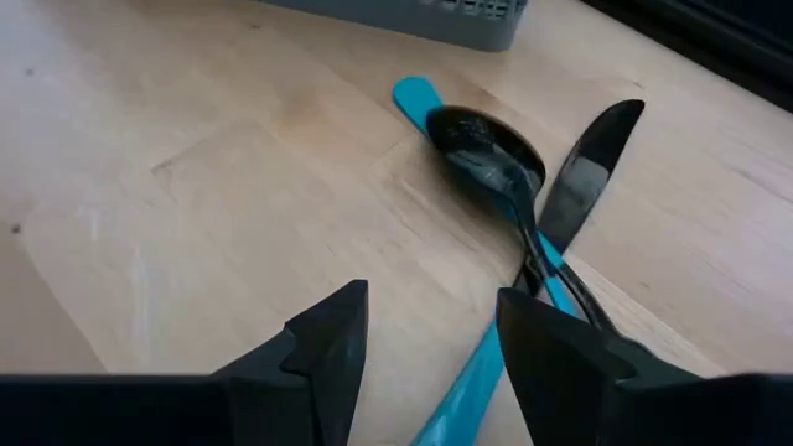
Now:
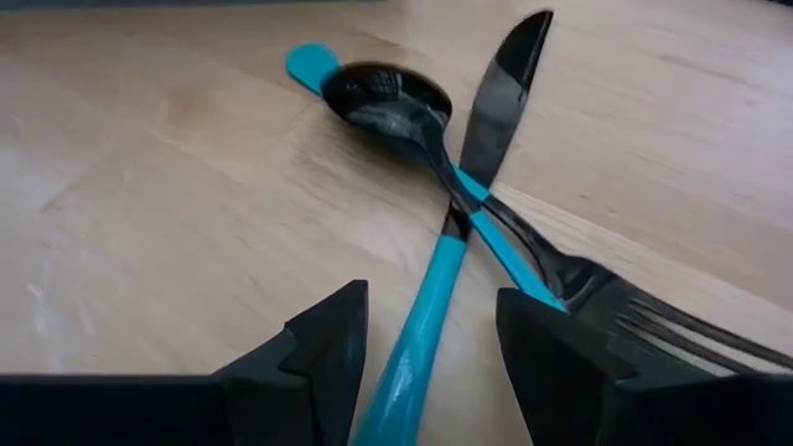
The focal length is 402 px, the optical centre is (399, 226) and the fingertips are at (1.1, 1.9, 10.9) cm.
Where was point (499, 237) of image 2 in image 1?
[567, 305]
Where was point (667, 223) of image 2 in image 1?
[719, 330]
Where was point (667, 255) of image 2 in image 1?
[711, 358]
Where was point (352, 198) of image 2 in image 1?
[435, 233]
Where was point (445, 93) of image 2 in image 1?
[538, 156]
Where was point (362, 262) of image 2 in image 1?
[435, 294]
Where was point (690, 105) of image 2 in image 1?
[760, 224]
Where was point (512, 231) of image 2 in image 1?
[577, 301]
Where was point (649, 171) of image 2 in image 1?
[711, 277]
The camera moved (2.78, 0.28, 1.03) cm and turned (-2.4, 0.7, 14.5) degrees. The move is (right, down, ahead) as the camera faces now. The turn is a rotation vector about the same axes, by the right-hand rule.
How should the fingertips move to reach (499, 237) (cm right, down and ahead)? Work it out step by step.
In image 1: (567, 305)
Lens distortion: small
Corrected for the turn = (567, 305) rotated by (2.4, -0.7, -14.5) degrees = (573, 244)
Parallax in x = 573 - 499 = 74 px
Pixels from centre = 573 - 399 = 174 px
Depth = (focal length * move right - pixels from centre * move ahead) / parallax = (402 * 2.78 - 174 * 1.03) / 74 = (1117.56 - 179.22) / 74 = 938.34 / 74 = 12.7 cm
Right of the camera = (x - centre x) * depth / focal length = (499 - 399) * 12.7 / 402 = 3.2 cm
Down from the camera = (y - centre y) * depth / focal length = (237 - 226) * 12.7 / 402 = 0.3 cm
Offset = (right, down, depth) - fingertips = (3.2, 0.3, 12.7) - (1.1, 1.9, 10.9) = (2.1, -1.6, 1.8) cm
Is that point where the fingertips would close? no
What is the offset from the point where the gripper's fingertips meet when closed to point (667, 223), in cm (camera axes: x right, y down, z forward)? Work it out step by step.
In image 1: (719, 330)
Lens distortion: small
Corrected for the turn = (719, 330) rotated by (2.4, -0.7, -14.5) degrees = (723, 230)
Parallax in x = 723 - 667 = 56 px
Pixels from centre = 723 - 399 = 324 px
Depth = (focal length * move right - pixels from centre * move ahead) / parallax = (402 * 2.78 - 324 * 1.03) / 56 = (1117.56 - 333.72) / 56 = 783.84 / 56 = 14.0 cm
Right of the camera = (x - centre x) * depth / focal length = (667 - 399) * 14.0 / 402 = 9.3 cm
Down from the camera = (y - centre y) * depth / focal length = (223 - 226) * 14.0 / 402 = -0.1 cm
Offset = (right, down, depth) - fingertips = (9.3, -0.1, 14.0) - (1.1, 1.9, 10.9) = (8.2, -2.0, 3.1) cm
Is that point where the fingertips would close? no
